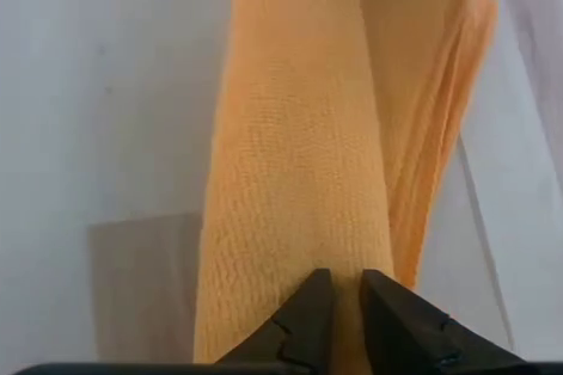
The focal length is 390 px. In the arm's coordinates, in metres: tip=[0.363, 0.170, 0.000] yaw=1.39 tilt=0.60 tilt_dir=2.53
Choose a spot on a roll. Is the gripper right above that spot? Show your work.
Roll: pixel (337, 257)
Spot straight below the gripper: (346, 283)
Error right in the picture ~ -0.004 m
Error up in the picture ~ 0.006 m
Picture right, in the arm's axes = (cos(yaw), sin(yaw)) = (cos(1.39), sin(1.39)) = (0.180, 0.984)
Picture up, in the arm's axes = (-sin(yaw), cos(yaw)) = (-0.984, 0.180)
Move = error right * picture right + error up * picture up = -0.004 * (0.180, 0.984) + 0.006 * (-0.984, 0.180) = (-0.007, -0.003) m
Target = tip + move = (0.363, 0.170) + (-0.007, -0.003) = (0.356, 0.167) m
Length of the move = sqrt((-0.007)**2 + (-0.003)**2) = 0.008 m
Lined up (within 0.02 m)? 0.008 < 0.02, so yes
